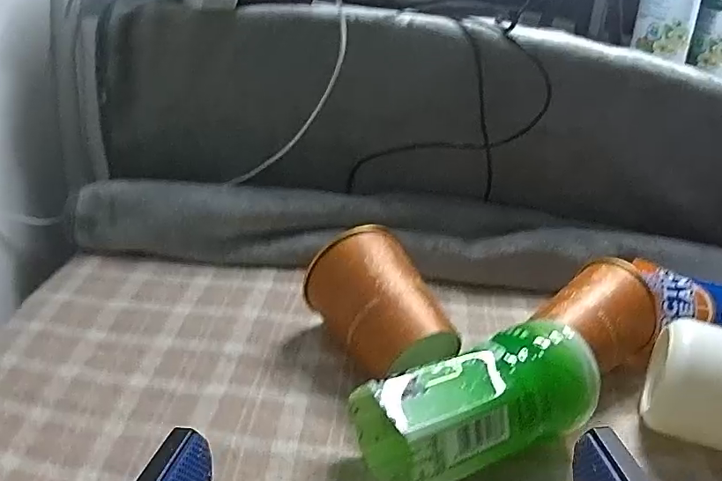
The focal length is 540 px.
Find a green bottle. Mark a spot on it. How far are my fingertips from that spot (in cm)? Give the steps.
Where the fingertips would meet: at (392, 430), depth: about 13.1 cm
Green bottle: at (444, 420), depth: about 22.5 cm
Ahead = object depth - fingertip depth = 22.5 - 13.1 = 9.4 cm
Right of the fingertips: about 2.2 cm
Down from the fingertips: about 2.1 cm
Distance = sqrt(ahead^2 + right^2 + down^2) = sqrt(9.4^2 + 2.2^2 + 2.1^2) = 9.9 cm
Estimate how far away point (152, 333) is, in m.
0.331
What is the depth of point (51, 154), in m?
0.422
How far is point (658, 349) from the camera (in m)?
0.305
